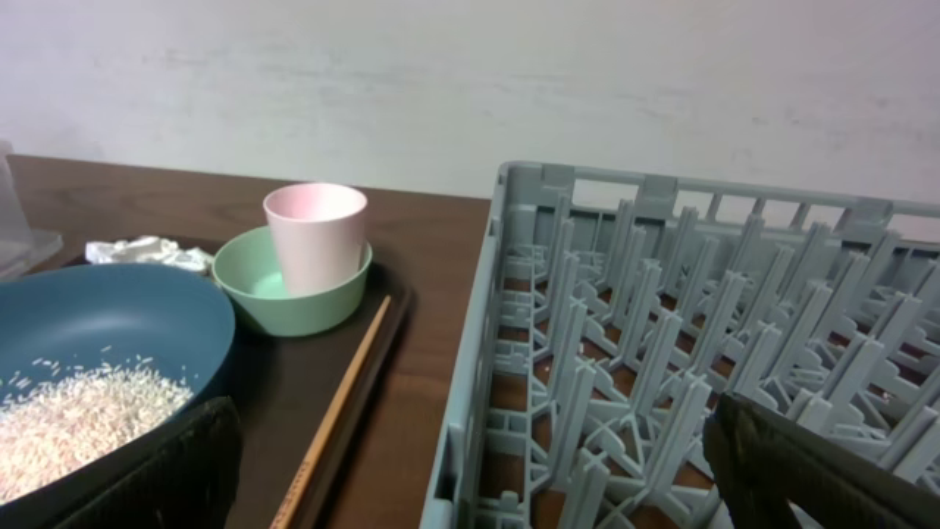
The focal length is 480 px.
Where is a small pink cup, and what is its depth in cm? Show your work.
Position in the image: (325, 263)
Edges: (275, 246), (363, 224)
Size in pixels = sqrt((363 - 275)**2 + (246 - 224)**2) = 91 px
Actual size ~ 6.6 cm
Distance from the camera = focal length * actual size / size in pixels = 480 * 6.6 / 91 = 34.8 cm
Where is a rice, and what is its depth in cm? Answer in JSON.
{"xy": [82, 413], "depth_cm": 27.9}
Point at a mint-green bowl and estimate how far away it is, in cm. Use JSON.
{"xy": [282, 315], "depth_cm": 33.4}
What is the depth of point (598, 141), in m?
0.559
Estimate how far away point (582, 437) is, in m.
0.284
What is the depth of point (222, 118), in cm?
59.6
